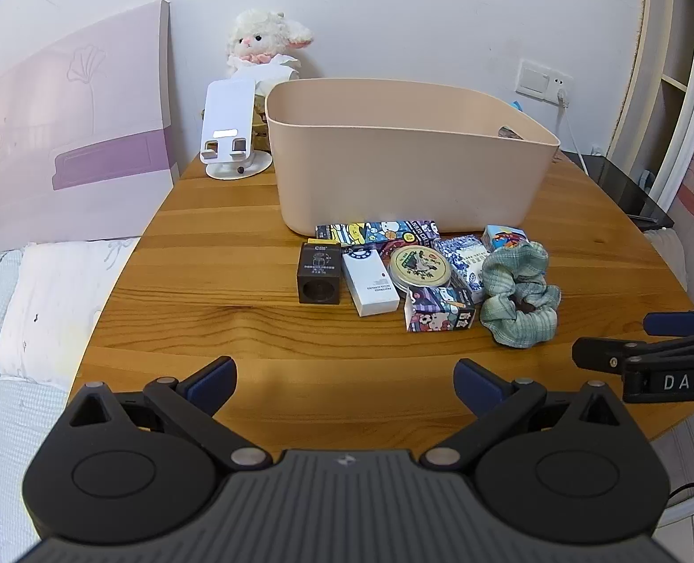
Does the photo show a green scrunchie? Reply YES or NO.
YES.
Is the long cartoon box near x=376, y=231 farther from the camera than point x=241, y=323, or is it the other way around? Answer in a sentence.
Of the long cartoon box near x=376, y=231 and point x=241, y=323, the more distant from the viewpoint is the long cartoon box near x=376, y=231.
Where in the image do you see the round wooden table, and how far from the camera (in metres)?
x=240, y=338, 0.237 metres
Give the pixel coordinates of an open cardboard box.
I can't spot any open cardboard box.
